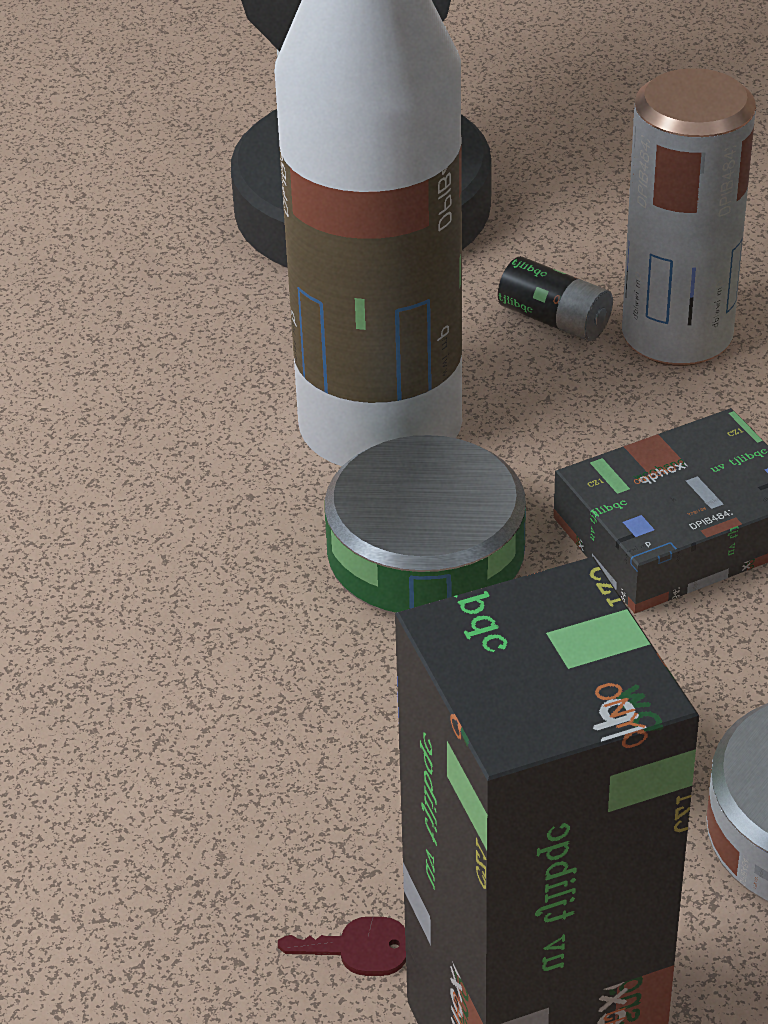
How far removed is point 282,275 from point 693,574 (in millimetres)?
296

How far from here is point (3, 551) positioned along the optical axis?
3.181 feet

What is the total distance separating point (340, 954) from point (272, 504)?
9.77 inches

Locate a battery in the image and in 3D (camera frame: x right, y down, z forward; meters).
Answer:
(555,298), at (0.082, -0.102, 1.060)

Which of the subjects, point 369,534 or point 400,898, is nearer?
point 400,898

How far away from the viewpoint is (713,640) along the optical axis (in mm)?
918

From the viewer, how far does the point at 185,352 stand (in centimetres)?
107.1

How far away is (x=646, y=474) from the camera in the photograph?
3.125 feet

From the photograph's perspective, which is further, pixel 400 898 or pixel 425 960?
pixel 400 898

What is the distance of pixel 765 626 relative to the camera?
923 mm

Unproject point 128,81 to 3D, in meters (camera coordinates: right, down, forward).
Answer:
(-0.144, -0.243, 1.259)

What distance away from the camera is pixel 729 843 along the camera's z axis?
0.814 m

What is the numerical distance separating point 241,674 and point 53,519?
131 millimetres

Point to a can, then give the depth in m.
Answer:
(423, 522), 0.924 m

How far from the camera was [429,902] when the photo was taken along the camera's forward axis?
0.715 metres

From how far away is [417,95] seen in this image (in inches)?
34.69

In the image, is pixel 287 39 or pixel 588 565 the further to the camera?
pixel 287 39

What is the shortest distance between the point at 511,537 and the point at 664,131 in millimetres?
194

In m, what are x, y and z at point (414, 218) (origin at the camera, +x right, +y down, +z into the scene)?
(0.013, -0.121, 0.916)
